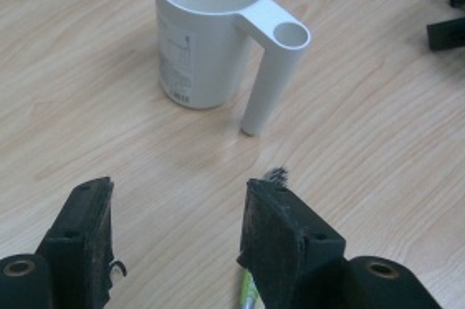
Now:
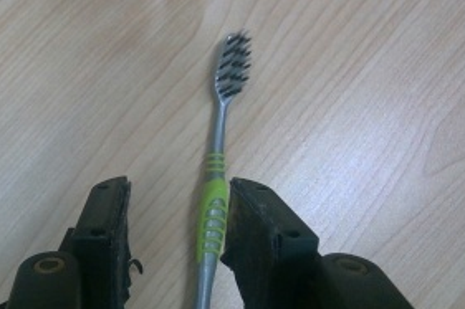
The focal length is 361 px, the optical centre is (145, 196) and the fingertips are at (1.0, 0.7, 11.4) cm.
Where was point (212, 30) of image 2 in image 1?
[263, 164]
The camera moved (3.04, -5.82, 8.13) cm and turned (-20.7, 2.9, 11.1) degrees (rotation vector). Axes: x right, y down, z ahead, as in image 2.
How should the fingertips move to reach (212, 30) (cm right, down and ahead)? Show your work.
Same point in image 1: (263, 164)
Lens distortion: small
Without the rotation = (263, 164) rotated by (20.7, -2.9, -11.1) degrees = (233, 0)
Shift in y = 0 - 30 = -30 px
Pixels from centre = 0 - 196 = -196 px
Depth = (focal length × move down - pixels from centre × move ahead) / shift = (361 × (-5.82) - (-196) × 8.13) / (-30) = (-2101.02 - (-1593.48)) / (-30) = -507.54 / (-30) = 16.9 cm
Right of the camera = (x - centre x) × depth / focal length = (212 - 145) × 16.9 / 361 = 3.1 cm
Down from the camera = (y - centre y) × depth / focal length = (30 - 196) × 16.9 / 361 = -7.8 cm
From the fingertips = (right, down, depth) - fingertips = (3.1, -7.8, 16.9) - (1.0, 0.7, 11.4) = (2.1, -8.5, 5.5) cm
Between the fingers? no
